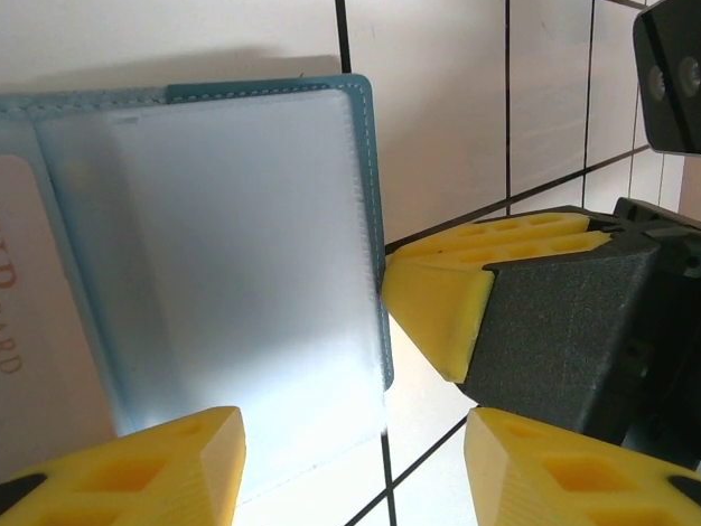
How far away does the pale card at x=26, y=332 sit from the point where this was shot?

79 millimeters

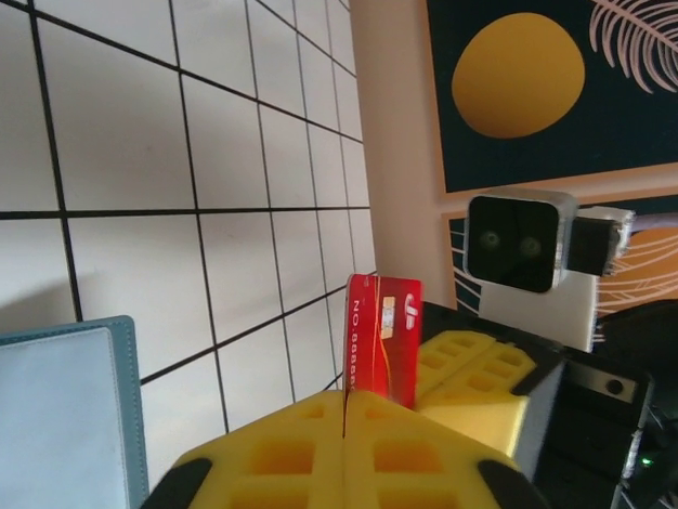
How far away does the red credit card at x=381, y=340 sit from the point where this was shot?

116 millimeters

